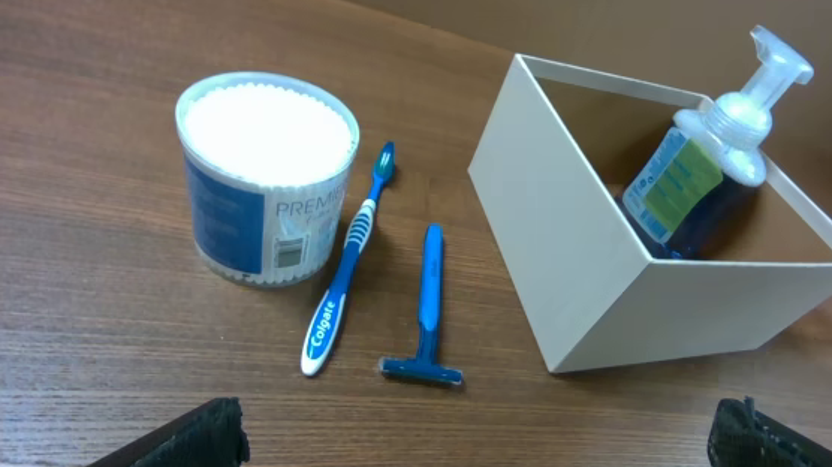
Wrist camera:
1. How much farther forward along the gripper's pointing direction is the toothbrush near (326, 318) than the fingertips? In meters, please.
0.136 meters.
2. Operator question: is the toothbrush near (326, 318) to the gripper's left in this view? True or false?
True.
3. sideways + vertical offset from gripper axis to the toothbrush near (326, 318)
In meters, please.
Left 0.077 meters and down 0.067 meters.
